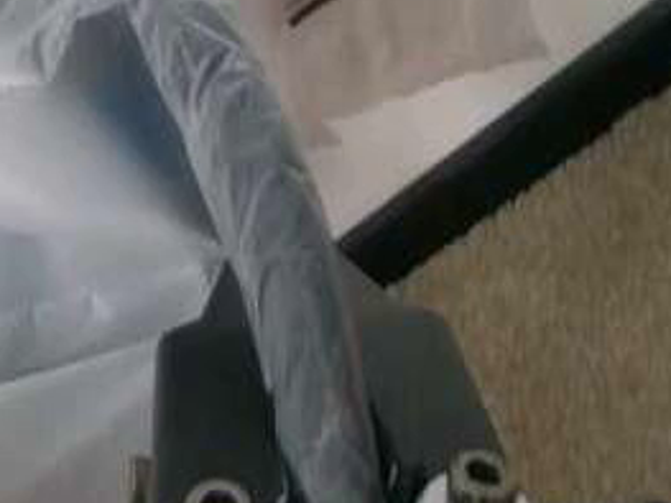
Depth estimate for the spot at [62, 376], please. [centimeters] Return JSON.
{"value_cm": 14.5}

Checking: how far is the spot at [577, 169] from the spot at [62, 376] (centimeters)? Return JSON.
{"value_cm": 45.4}

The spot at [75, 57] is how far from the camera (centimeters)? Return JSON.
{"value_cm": 12.2}

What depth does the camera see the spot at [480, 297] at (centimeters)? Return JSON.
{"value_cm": 55.0}

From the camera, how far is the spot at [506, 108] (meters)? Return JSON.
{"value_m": 0.532}

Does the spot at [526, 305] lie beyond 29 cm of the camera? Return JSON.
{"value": true}

